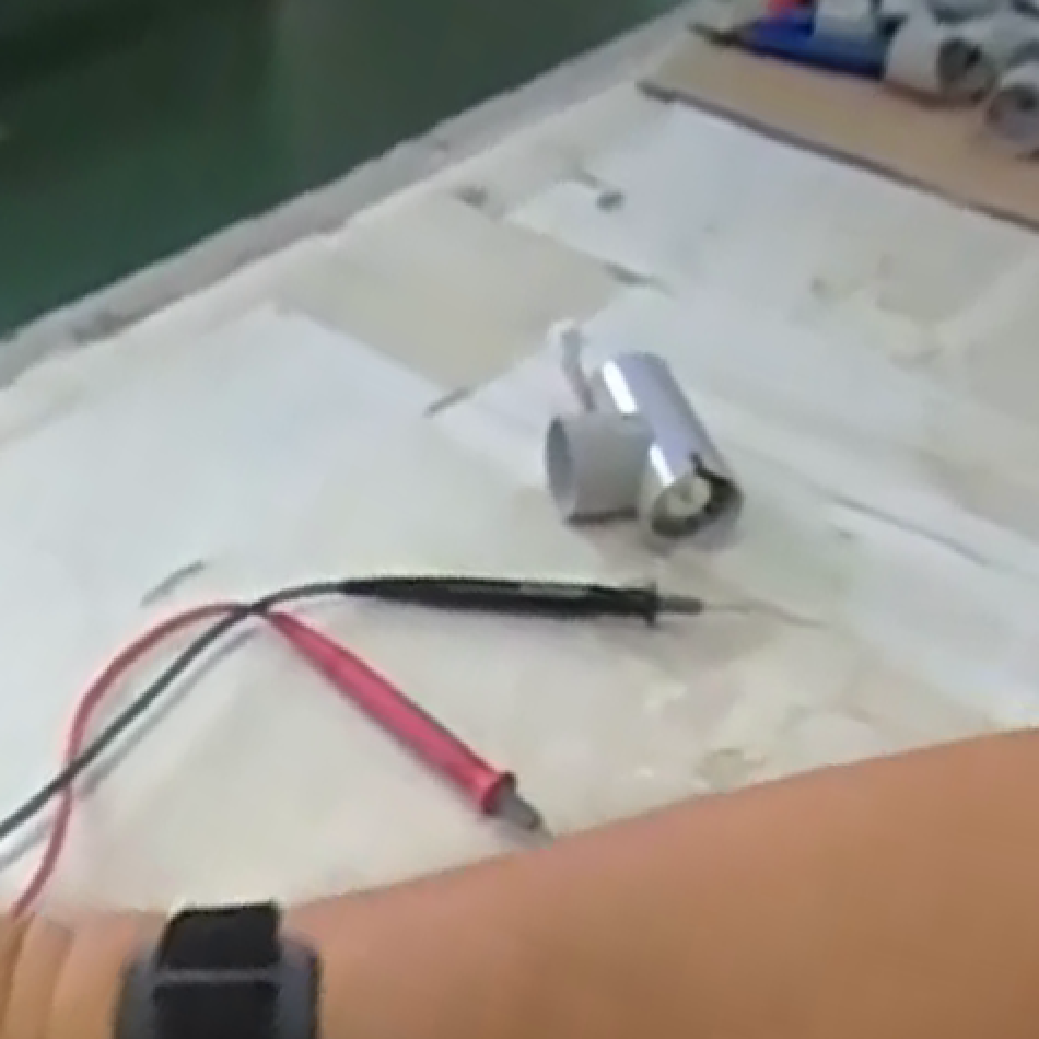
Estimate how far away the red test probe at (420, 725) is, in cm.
51.1
